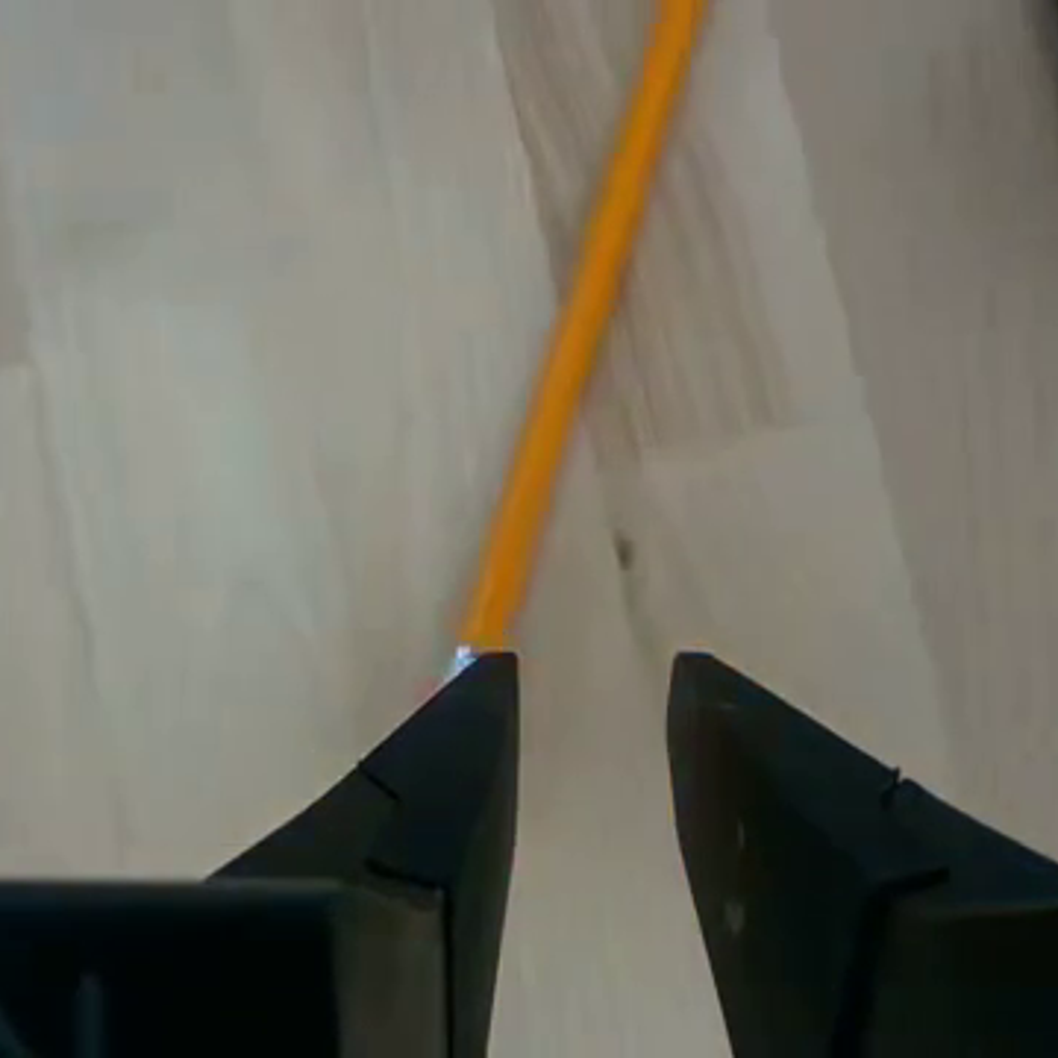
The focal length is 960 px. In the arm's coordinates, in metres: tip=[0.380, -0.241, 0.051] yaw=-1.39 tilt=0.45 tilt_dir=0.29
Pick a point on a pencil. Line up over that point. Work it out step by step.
Pencil: at (574, 324)
Where the gripper would land: (589, 679)
Gap right in the image ≈ -0.001 m
Gap up in the image ≈ 0.060 m
Image right, in the arm's axes = (cos(yaw), sin(yaw)) = (cos(-1.39), sin(-1.39)) = (0.180, -0.984)
Image up, in the arm's axes = (-sin(yaw), cos(yaw)) = (0.984, 0.180)
Move = gap right * image right + gap up * image up = -0.001 * (0.180, -0.984) + 0.060 * (0.984, 0.180) = (0.059, 0.012) m
New position = tip + move = (0.380, -0.241) + (0.059, 0.012) = (0.439, -0.229) m
Distance to move = sqrt(0.059^2 + 0.012^2) = 0.060 m
Lined up before the move (within 0.02 m)? 0.060 >= 0.02, so no
